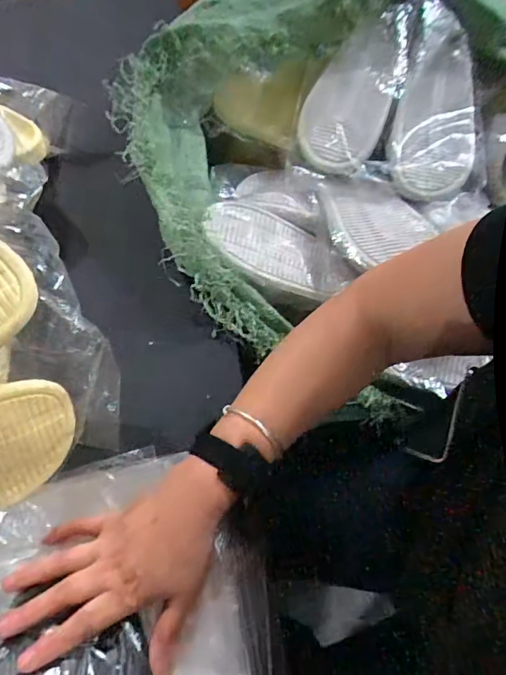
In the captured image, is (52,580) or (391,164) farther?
(391,164)

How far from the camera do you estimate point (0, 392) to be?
36.1 centimetres

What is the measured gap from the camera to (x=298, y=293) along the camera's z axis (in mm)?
528

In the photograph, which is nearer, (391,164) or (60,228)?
(60,228)

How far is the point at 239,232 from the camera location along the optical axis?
534 mm

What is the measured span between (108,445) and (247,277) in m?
0.223

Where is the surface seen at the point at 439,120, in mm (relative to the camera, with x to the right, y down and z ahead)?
(245, -285, 608)

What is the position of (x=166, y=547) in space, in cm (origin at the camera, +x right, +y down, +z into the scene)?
(-6.6, 16.1, 34.6)

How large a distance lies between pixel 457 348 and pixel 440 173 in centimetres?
29.9

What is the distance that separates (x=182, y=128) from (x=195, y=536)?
19.19 inches

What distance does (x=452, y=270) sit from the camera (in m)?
0.374

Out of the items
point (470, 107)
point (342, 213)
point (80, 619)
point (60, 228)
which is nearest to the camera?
point (80, 619)

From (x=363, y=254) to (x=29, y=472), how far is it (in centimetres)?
39.7

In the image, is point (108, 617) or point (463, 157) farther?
point (463, 157)

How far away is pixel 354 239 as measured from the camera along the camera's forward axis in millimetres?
521

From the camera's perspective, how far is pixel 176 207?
48.6 centimetres

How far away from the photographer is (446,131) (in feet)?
1.992

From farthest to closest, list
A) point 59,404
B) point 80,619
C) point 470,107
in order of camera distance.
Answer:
point 470,107, point 59,404, point 80,619

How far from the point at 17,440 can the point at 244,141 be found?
1.566ft

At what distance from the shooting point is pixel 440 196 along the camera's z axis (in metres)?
0.585

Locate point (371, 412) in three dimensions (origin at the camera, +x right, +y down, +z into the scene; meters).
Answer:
(0.147, 0.093, 0.569)

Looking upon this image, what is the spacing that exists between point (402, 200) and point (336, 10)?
0.880 feet

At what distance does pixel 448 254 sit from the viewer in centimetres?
37.2
